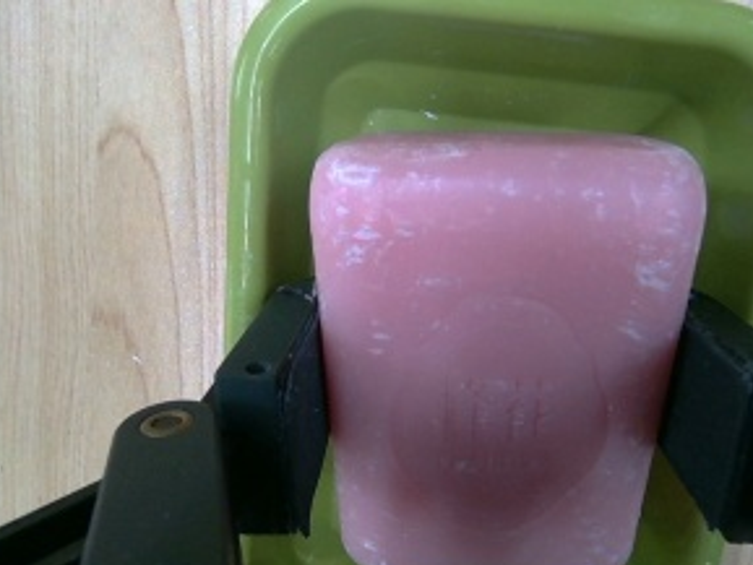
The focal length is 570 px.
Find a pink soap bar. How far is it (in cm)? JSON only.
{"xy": [504, 240], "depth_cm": 7.2}
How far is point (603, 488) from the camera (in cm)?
8.3
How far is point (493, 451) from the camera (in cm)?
8.2
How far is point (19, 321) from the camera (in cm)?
13.6
